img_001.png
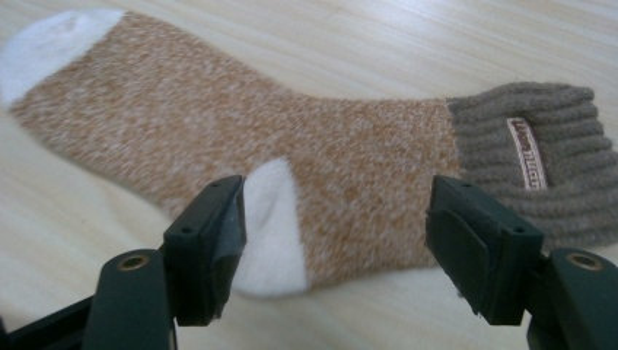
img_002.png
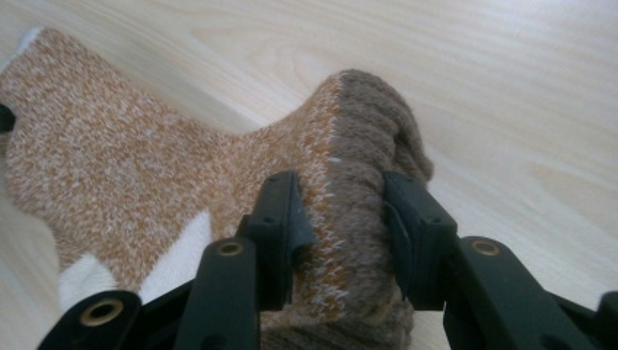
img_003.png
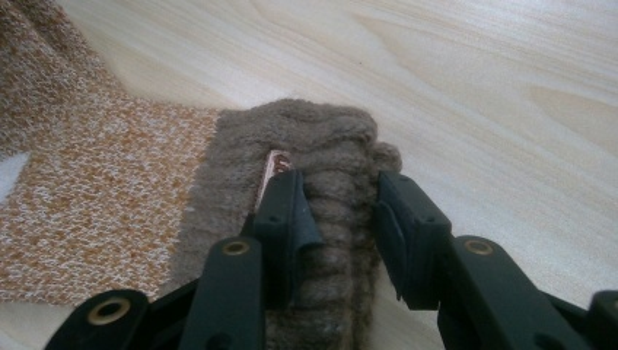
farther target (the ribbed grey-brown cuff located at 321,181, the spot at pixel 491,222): the spot at pixel 491,222
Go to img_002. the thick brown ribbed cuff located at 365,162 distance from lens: 3.8 in
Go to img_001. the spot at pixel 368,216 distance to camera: 6.3 in
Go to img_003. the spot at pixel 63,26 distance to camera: 6.4 in
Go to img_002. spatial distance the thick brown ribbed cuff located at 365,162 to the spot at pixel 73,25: 12.1 in
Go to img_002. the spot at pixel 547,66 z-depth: 6.9 in
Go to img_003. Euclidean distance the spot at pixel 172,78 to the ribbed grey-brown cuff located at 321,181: 4.8 in
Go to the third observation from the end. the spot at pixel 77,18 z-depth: 8.1 in
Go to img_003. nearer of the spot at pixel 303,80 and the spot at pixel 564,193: the spot at pixel 564,193
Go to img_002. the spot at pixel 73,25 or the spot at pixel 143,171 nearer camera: the spot at pixel 143,171
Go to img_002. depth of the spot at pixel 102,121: 7.7 in
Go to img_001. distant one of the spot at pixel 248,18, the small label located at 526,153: the spot at pixel 248,18
